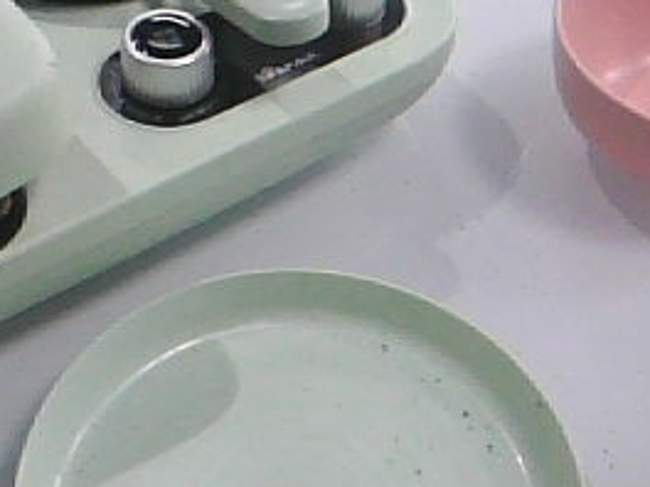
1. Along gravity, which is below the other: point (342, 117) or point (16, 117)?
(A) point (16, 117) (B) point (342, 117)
(B)
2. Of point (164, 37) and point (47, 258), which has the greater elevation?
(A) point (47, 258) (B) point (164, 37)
(B)
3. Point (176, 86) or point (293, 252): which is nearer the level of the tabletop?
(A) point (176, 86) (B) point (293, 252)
(B)
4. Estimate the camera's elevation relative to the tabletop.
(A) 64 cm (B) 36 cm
(B)
